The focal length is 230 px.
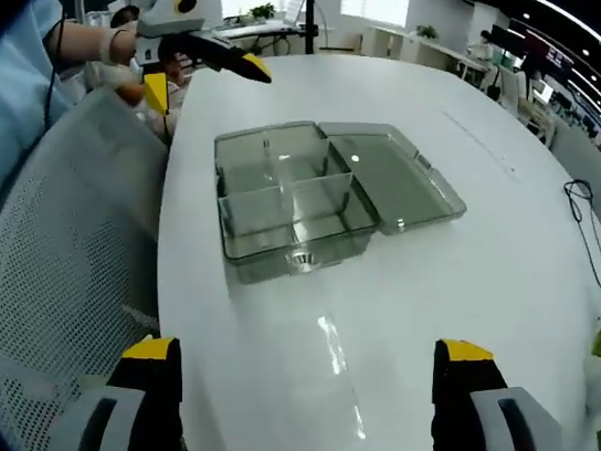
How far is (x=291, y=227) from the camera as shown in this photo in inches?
8.56

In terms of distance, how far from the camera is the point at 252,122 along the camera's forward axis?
0.342m

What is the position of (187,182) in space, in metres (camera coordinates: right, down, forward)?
(-0.137, -0.053, 0.258)

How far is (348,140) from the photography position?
263 mm

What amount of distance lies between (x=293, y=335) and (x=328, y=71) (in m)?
0.634

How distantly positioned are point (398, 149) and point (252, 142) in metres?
0.176

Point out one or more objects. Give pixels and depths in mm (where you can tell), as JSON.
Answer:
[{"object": "mesh chair", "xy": [63, 257]}, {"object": "box", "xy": [285, 205], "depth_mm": 199}]

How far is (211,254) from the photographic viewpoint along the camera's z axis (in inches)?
7.89

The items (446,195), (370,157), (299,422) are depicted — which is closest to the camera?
(299,422)

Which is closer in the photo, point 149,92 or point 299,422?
point 299,422

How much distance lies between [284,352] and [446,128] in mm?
474

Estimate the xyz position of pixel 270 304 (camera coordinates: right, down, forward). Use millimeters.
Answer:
(-24, 61, 174)

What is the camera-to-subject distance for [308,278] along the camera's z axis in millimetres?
189

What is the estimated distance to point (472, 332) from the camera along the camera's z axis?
0.501 ft

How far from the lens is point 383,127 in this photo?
284mm

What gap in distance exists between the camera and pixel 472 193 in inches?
10.23

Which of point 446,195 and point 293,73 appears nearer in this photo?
point 446,195

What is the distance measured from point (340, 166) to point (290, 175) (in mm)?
66
